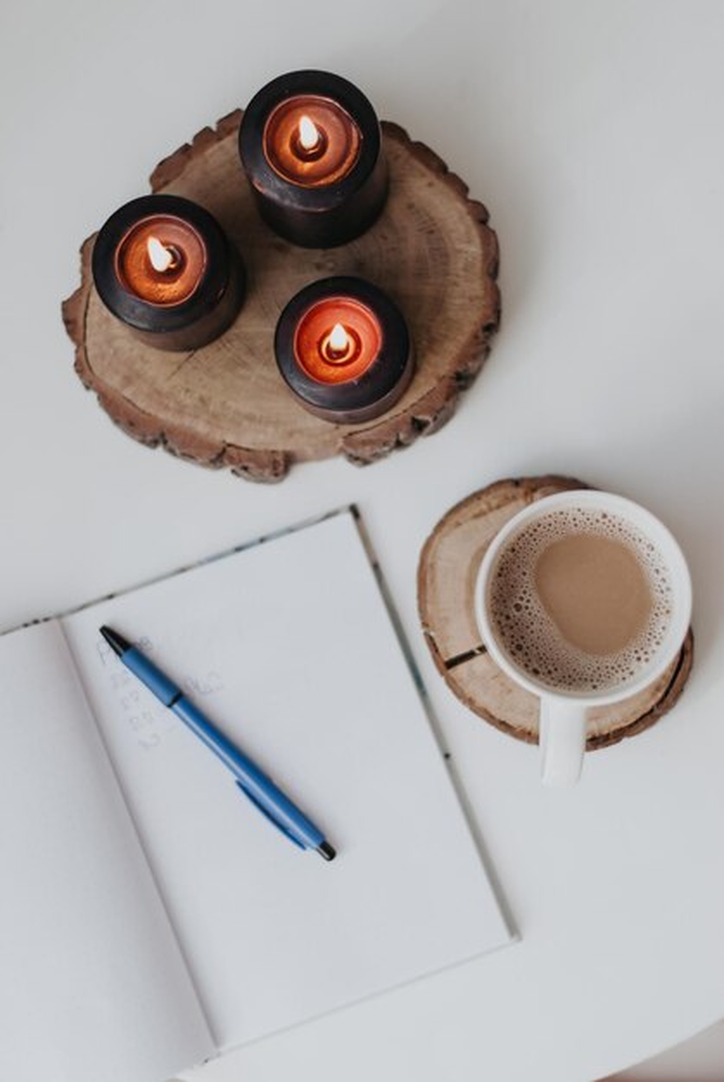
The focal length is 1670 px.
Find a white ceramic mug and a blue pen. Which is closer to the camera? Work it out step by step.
White ceramic mug: pixel (572, 700), depth ≈ 65.1 cm
Blue pen: pixel (223, 751), depth ≈ 72.0 cm
Comparison: 65.1 < 72.0
Closer to the camera: white ceramic mug
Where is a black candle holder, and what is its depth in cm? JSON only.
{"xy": [315, 197], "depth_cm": 67.6}
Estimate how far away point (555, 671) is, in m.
0.691
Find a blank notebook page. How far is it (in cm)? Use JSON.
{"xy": [318, 747], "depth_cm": 72.8}
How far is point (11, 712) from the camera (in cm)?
71.8
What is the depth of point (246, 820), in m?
0.731
